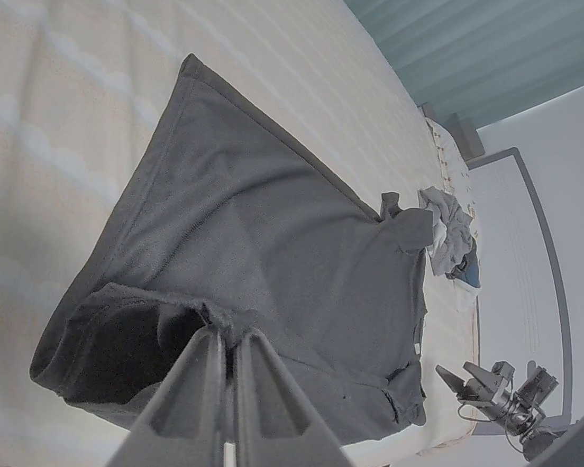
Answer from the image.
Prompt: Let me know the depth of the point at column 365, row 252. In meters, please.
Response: 0.410 m.

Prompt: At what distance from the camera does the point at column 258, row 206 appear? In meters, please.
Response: 0.251 m.

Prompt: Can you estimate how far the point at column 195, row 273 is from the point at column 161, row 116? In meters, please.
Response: 0.128 m.

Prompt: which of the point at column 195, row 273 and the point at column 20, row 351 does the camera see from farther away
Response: The point at column 195, row 273.

